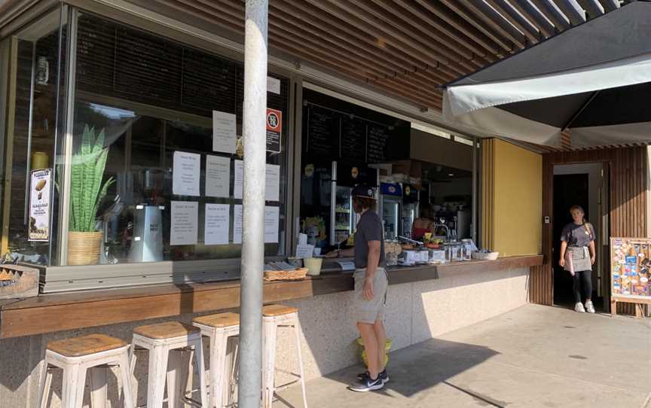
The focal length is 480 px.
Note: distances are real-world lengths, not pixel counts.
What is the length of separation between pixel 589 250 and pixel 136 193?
7.11 metres

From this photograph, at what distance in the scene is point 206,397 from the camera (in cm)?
284

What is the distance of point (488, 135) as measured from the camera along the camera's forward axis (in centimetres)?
721

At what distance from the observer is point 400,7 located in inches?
130

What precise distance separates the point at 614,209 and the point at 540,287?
5.59 ft

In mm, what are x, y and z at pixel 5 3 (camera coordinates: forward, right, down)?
(3291, -2211, -1388)

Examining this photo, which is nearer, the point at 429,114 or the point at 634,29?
the point at 634,29

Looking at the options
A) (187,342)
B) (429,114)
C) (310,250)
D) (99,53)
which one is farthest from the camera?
(429,114)

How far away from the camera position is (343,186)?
6.62 meters

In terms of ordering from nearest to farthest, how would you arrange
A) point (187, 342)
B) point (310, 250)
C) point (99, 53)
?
point (187, 342) < point (99, 53) < point (310, 250)

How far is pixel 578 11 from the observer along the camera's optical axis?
135 inches

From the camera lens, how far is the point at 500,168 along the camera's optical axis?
24.0 feet

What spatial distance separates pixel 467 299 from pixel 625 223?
10.1ft

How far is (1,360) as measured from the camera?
109 inches

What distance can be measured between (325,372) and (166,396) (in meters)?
1.57

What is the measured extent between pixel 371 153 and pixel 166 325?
4.16 m

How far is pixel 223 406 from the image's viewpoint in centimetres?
284

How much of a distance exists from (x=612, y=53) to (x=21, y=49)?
4.05m

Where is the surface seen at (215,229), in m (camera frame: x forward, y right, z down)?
(3.73, -0.86, 0.20)

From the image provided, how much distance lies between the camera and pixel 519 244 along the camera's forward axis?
7613 mm

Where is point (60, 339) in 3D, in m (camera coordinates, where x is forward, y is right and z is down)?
(2.72, -1.52, 0.77)

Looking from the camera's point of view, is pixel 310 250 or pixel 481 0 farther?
pixel 310 250
